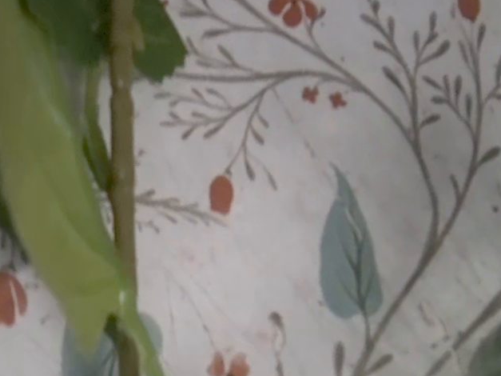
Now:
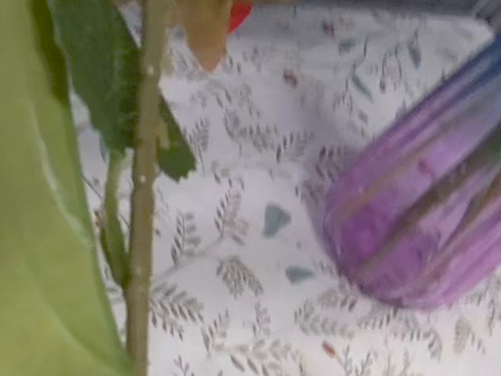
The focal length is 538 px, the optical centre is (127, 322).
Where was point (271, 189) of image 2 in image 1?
out of view
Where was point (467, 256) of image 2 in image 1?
out of view
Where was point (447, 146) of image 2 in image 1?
out of view
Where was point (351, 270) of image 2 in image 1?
out of view
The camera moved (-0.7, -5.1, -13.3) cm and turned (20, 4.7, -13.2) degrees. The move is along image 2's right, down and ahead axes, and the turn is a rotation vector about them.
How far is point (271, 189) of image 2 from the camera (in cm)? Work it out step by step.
In image 1: out of view, so can't triangulate
Depth ≈ 36.4 cm
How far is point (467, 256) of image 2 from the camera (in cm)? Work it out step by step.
In image 1: out of view, so can't triangulate
Depth ≈ 30.2 cm
